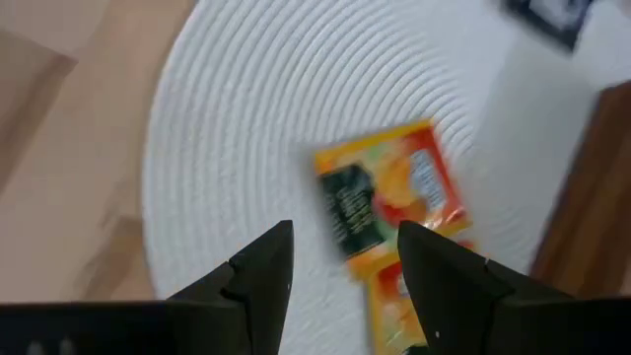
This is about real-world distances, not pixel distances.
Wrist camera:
the point at (35, 192) → the point at (393, 285) length = 166 millimeters
distance the point at (611, 70) to the point at (79, 63) = 323 millimeters
true distance the point at (253, 34) to the point at (57, 261) = 135 millimeters
distance from camera to the point at (611, 70) = 223 millimeters
nearer the camera, the point at (57, 261) or the point at (253, 34) = The point at (57, 261)
viewer distance to the point at (28, 152) = 133 millimeters
the point at (393, 285) range from camera = 163 millimeters
